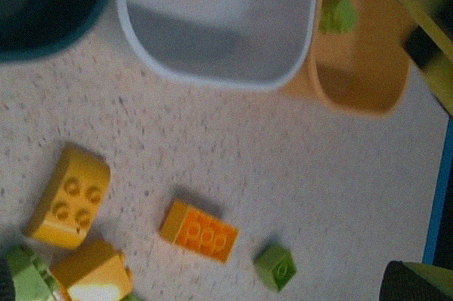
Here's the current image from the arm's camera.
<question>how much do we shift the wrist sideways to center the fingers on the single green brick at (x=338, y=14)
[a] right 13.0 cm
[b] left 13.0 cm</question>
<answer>a</answer>
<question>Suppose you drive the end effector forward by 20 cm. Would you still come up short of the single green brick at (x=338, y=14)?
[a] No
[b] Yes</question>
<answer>b</answer>
